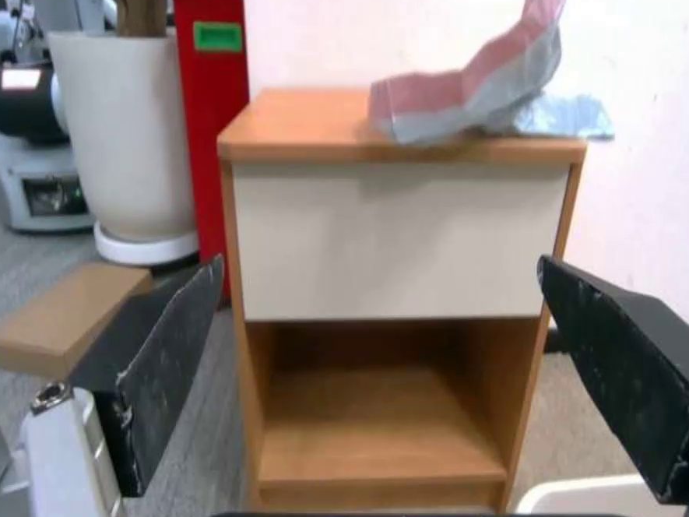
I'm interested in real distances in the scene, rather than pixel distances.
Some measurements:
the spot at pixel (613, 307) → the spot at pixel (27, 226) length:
158 cm.
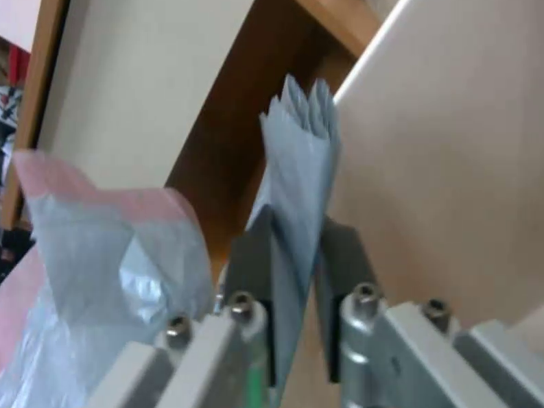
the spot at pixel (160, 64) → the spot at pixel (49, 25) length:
10 cm.
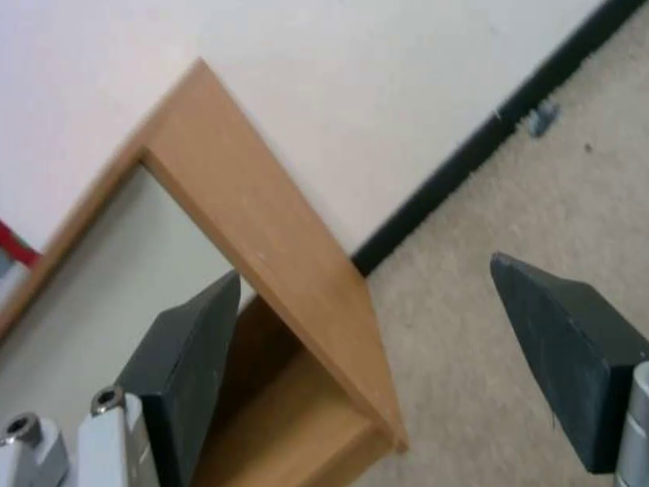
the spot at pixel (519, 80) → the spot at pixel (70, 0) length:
75 cm.
